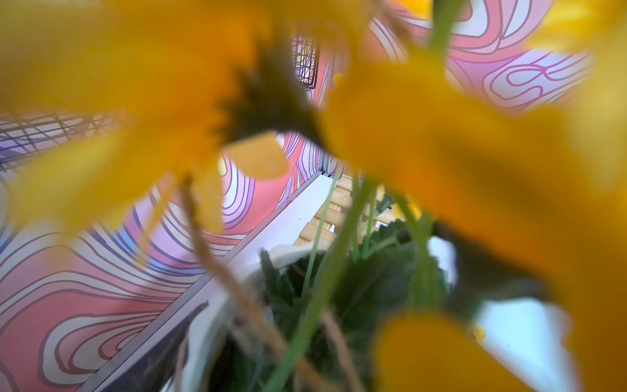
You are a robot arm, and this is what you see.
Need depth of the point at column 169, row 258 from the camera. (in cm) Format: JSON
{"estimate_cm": 41.5}
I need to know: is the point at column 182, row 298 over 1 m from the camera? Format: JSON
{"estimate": false}
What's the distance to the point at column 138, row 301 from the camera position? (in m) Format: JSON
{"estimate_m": 0.384}
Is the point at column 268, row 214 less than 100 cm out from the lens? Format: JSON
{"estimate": true}
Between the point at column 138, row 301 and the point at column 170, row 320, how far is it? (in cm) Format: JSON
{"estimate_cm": 6.3}
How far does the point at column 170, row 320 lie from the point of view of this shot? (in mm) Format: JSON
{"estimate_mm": 404}
